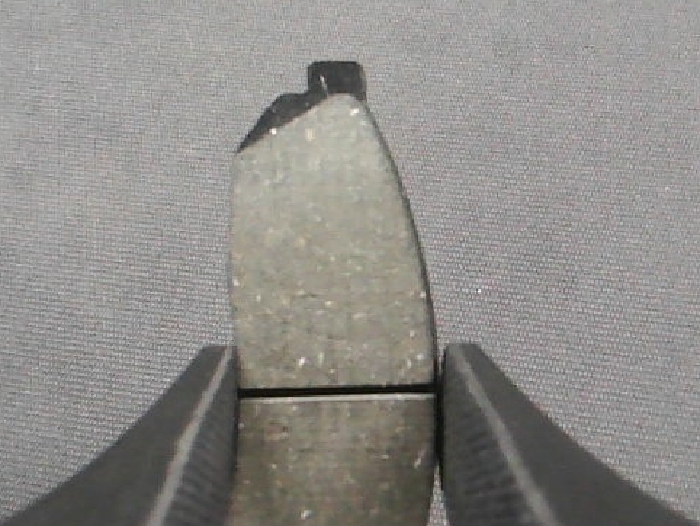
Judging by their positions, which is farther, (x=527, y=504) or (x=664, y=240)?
(x=664, y=240)

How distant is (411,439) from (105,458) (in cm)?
5.0

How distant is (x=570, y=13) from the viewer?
33.0 cm

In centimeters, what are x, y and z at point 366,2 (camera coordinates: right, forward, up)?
(0.8, 34.2, 12.7)

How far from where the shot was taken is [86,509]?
0.07 metres

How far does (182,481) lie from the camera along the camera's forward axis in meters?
0.08

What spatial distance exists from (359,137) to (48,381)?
22.1cm

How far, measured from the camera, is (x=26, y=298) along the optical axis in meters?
0.30

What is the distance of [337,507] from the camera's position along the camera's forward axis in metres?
0.12

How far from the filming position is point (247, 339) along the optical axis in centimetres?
11.2

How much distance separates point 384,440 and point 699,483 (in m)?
0.19

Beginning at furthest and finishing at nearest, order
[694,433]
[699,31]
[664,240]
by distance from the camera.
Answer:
[699,31], [664,240], [694,433]

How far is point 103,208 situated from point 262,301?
8.76 inches

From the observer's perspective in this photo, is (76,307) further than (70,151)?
No

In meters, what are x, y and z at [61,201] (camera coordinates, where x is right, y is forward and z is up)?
(-0.127, 0.315, 0.027)

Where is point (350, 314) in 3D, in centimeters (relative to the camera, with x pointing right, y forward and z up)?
(0.0, 11.2, -0.8)

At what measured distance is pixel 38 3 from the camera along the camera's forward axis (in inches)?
14.18

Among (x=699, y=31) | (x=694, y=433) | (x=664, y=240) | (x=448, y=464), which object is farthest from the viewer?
(x=699, y=31)

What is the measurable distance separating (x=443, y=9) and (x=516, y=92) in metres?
0.06

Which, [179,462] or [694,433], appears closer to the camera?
[179,462]

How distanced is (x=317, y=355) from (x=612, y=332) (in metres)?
0.19

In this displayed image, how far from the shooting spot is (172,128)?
0.32 metres

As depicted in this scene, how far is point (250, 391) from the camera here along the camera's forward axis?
0.373ft
